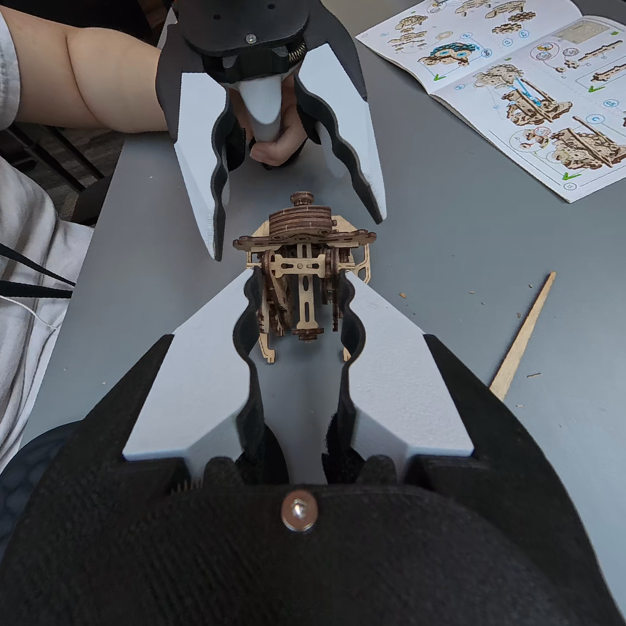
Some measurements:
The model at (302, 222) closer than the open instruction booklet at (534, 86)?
yes
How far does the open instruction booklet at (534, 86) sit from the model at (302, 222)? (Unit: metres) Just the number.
0.236
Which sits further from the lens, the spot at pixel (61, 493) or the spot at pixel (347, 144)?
spot at pixel (347, 144)
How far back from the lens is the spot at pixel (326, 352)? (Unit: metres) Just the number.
0.187
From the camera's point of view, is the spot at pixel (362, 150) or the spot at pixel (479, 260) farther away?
spot at pixel (479, 260)
